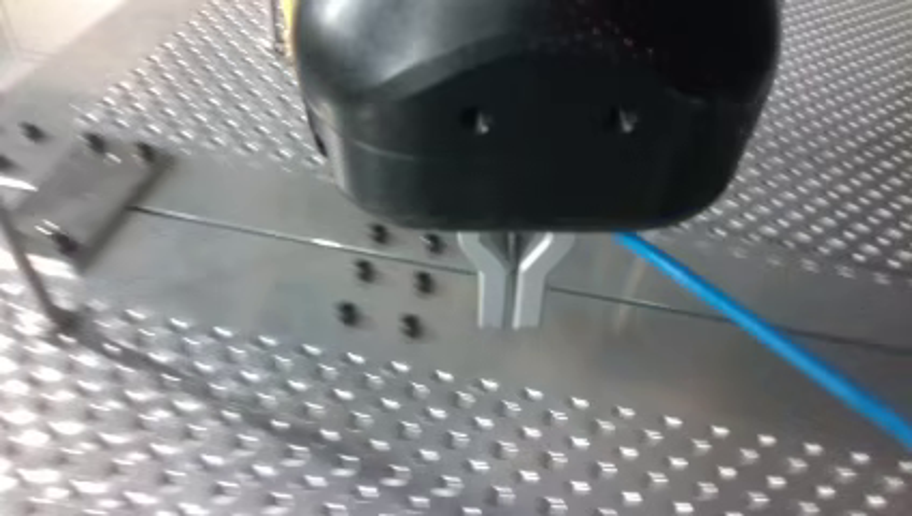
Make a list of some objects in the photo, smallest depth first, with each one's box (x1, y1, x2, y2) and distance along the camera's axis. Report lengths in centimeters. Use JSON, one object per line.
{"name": "black bolt", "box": [400, 314, 422, 340], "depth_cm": 30.5}
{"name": "black bolt", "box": [338, 301, 359, 327], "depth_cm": 30.5}
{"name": "black bolt", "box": [47, 230, 80, 256], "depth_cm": 31.8}
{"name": "black bolt", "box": [415, 271, 434, 295], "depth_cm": 32.4}
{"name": "black bolt", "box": [355, 260, 376, 284], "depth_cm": 32.8}
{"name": "metal bracket", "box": [11, 133, 172, 269], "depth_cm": 33.5}
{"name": "black bolt", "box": [422, 234, 445, 254], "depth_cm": 34.8}
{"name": "black bolt", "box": [370, 224, 389, 245], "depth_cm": 35.0}
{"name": "black bolt", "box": [84, 133, 105, 155], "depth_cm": 37.3}
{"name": "black bolt", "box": [136, 142, 157, 163], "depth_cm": 37.4}
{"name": "black bolt", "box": [19, 123, 47, 142], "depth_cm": 38.0}

